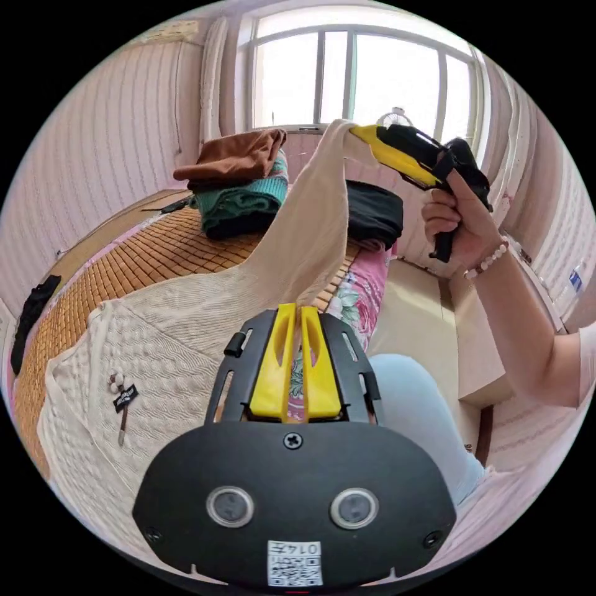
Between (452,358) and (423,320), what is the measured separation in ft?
1.266

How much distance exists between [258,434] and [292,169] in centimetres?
202.1

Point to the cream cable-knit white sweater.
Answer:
[187,347]

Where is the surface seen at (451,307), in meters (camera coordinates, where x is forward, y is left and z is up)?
(1.271, -1.421, -0.034)

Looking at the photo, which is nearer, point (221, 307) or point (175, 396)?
point (175, 396)

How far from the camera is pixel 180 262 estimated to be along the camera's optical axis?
1.454 feet

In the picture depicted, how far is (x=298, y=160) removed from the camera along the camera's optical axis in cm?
139.1

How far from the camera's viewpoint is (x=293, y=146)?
130.5 centimetres

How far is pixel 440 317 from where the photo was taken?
1.206 metres

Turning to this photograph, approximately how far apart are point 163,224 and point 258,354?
95.5 centimetres

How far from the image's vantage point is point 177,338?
26.5 centimetres

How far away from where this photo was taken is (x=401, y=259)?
1.605 meters

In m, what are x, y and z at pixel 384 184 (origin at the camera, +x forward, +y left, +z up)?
(1.192, -0.728, 1.033)

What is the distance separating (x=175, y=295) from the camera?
32.8cm

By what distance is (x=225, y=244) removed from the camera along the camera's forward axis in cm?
49.6

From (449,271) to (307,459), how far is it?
6.807 ft

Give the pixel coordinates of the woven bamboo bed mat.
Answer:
(124, 260)

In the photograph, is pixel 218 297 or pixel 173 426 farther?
pixel 218 297
